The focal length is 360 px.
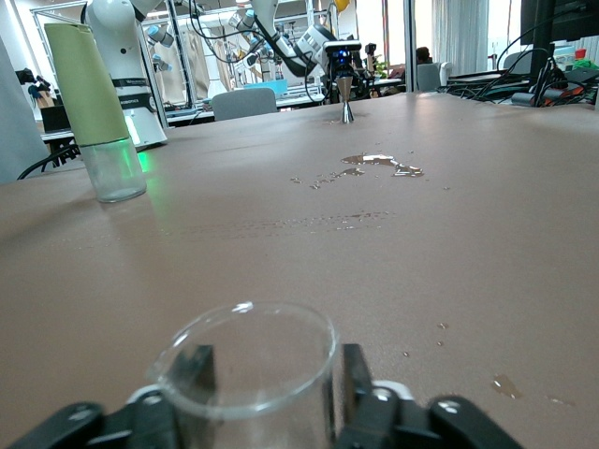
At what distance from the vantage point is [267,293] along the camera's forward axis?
0.812 feet

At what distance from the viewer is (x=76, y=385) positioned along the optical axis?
0.621ft

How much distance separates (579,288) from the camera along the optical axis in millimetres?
206

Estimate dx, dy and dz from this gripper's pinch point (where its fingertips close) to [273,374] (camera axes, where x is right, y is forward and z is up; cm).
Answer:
(-0.3, 1.1, -1.2)

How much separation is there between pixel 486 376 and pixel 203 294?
18.2cm

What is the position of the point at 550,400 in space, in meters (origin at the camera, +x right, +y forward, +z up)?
(0.101, 0.145, -0.071)

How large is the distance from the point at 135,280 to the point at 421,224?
24.4 cm

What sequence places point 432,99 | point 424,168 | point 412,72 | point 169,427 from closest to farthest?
point 169,427
point 424,168
point 432,99
point 412,72

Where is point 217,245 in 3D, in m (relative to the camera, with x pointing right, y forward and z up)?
(-0.078, 0.335, -0.018)

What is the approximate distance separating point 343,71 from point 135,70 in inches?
22.35

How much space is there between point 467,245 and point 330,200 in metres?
0.171

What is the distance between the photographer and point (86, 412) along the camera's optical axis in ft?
0.340

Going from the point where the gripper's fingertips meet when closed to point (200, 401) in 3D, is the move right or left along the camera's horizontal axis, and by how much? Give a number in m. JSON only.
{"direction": "left", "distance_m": 0.028}

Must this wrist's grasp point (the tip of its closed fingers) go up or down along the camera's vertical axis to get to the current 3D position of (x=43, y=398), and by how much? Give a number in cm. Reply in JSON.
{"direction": "down", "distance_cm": 2.9}

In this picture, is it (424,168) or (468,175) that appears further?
(424,168)

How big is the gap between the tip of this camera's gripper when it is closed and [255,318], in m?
0.057

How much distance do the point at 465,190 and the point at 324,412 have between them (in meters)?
0.304

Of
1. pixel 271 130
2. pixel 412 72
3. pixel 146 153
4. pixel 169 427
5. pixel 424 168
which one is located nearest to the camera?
pixel 169 427

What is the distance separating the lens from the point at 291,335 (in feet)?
0.653

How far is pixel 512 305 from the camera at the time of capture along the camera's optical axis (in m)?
0.201

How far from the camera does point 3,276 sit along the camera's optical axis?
0.334 m

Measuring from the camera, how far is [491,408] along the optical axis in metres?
0.146

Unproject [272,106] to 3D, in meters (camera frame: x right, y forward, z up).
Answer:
(-0.202, 2.546, 0.845)

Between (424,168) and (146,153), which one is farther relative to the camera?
(146,153)

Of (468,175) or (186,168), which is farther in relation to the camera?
(186,168)

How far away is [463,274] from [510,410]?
0.104 metres

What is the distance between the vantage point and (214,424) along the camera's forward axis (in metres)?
0.139
